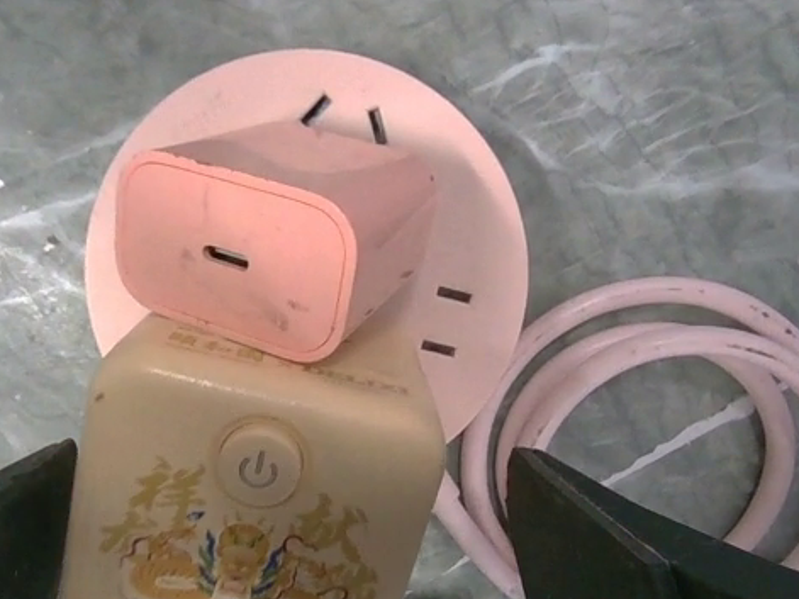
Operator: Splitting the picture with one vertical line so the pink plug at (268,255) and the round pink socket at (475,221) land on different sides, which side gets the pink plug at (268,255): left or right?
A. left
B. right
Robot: A
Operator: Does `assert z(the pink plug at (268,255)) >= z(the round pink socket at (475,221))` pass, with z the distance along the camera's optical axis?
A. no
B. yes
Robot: A
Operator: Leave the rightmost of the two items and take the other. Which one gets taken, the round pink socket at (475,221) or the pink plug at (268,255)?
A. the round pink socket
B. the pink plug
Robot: B
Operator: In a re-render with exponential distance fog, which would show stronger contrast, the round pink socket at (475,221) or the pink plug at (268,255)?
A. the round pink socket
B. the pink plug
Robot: B
